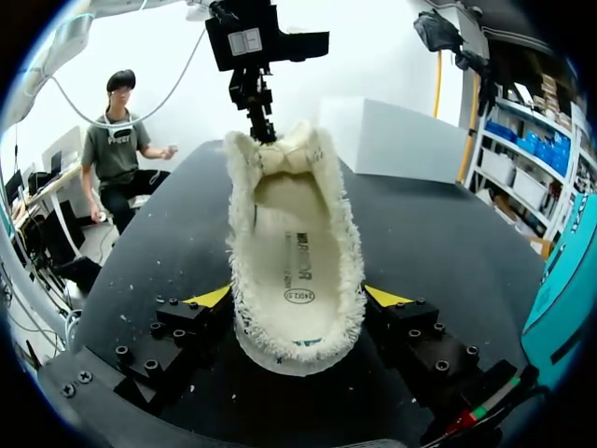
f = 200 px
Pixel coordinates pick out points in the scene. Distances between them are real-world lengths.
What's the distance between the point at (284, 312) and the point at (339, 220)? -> 0.063 metres
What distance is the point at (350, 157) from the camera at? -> 0.366 metres
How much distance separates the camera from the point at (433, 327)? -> 0.061 metres
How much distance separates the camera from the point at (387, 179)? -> 0.337 metres
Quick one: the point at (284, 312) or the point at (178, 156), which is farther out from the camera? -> the point at (178, 156)
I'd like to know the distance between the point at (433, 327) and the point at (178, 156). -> 1.843 metres
